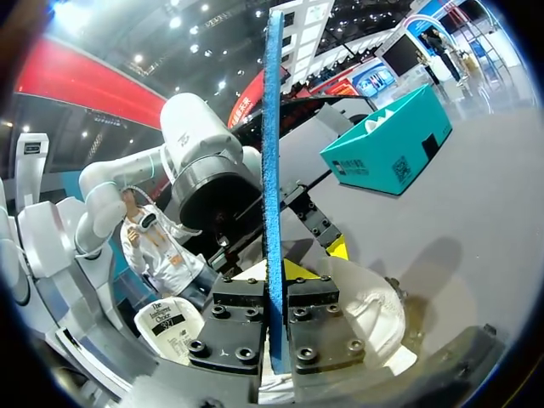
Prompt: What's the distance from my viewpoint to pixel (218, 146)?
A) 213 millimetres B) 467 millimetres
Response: A) 213 millimetres

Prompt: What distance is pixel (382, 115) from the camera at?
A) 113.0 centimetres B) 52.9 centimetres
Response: B) 52.9 centimetres

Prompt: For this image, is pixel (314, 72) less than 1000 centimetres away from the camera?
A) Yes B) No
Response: A) Yes

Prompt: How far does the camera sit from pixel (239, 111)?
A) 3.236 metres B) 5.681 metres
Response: B) 5.681 metres

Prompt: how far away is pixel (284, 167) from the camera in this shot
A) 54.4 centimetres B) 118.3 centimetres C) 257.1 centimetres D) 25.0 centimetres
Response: C) 257.1 centimetres

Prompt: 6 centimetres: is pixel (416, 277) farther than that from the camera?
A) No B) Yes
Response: B) Yes

